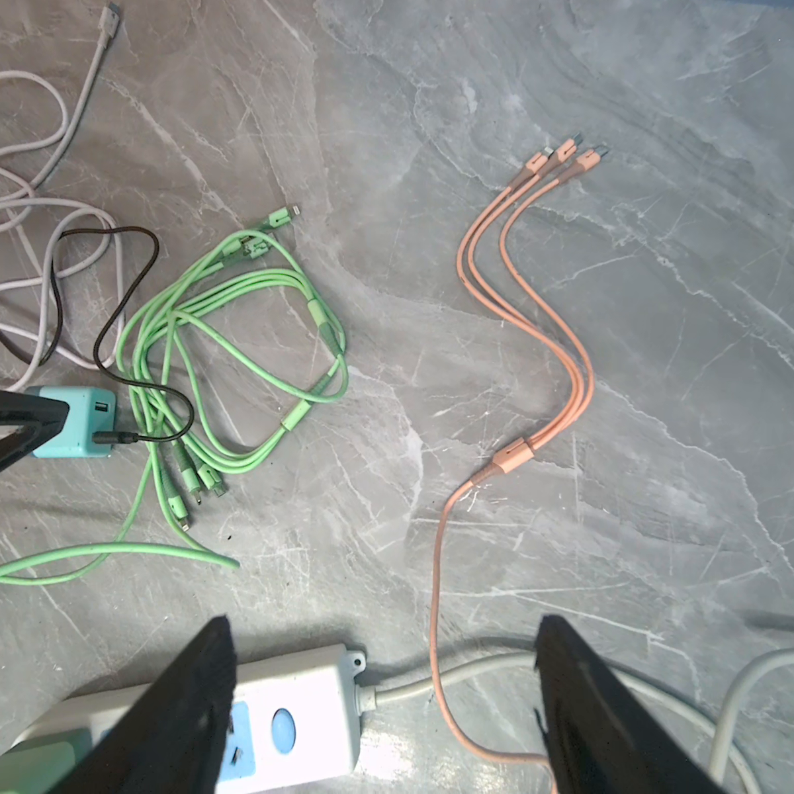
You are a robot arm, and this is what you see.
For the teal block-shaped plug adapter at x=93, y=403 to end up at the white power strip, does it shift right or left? right
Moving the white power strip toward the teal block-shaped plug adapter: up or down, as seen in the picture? up
